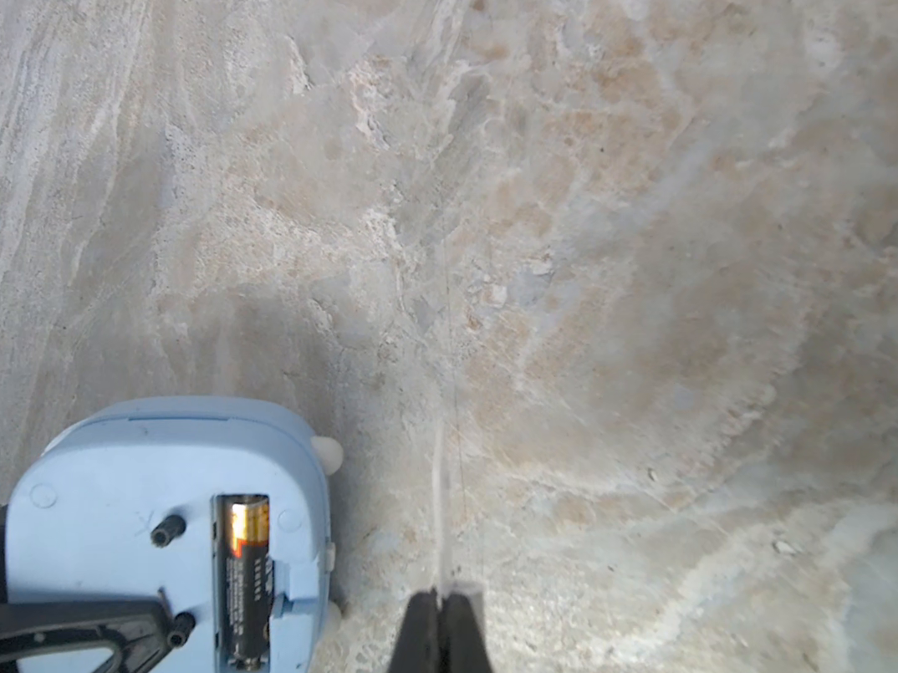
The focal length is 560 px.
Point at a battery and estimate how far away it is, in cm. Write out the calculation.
Location: (248, 568)
Edge pixels: (246, 495), (249, 671)
Size in the image = sqrt((249 - 246)^2 + (671 - 495)^2) = 176 px
Real size: about 5.6 cm
Depth = focal length * real size / size in the image = 560 * 5.6 / 176 = 17.8 cm
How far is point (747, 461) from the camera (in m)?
0.145
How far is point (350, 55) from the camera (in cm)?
21.1
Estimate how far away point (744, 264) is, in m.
0.146
